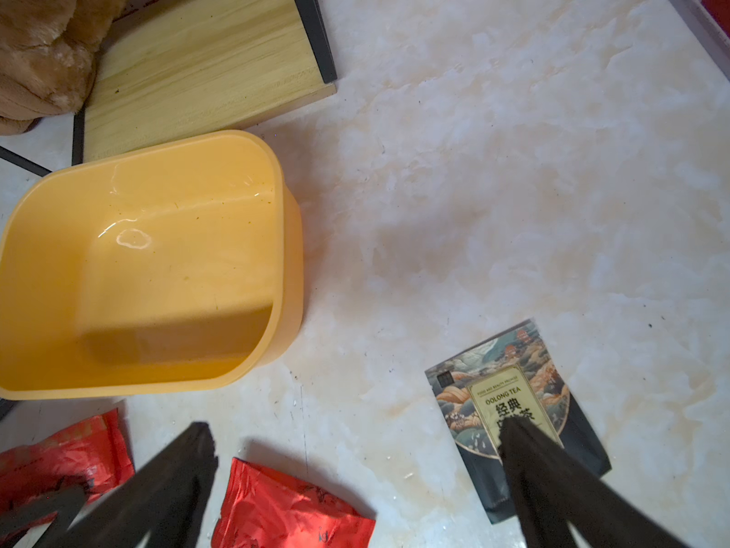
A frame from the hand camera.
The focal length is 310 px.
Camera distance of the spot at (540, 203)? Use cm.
Depth: 23.3 cm.

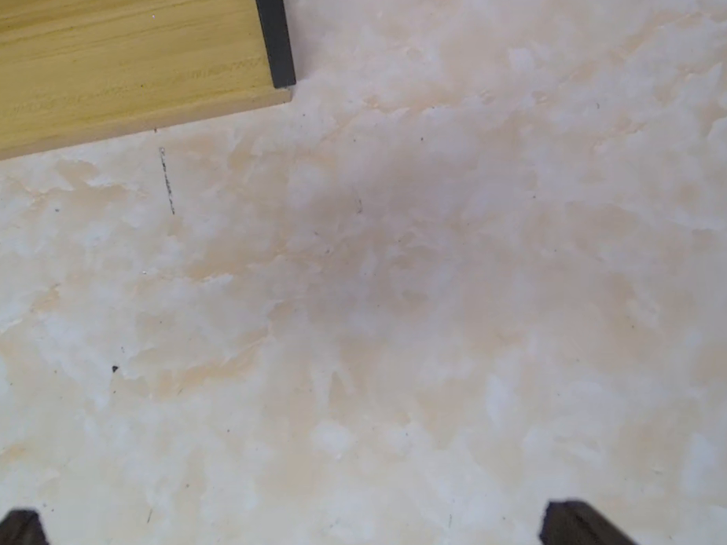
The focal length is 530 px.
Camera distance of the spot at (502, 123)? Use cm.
Depth: 30.3 cm.

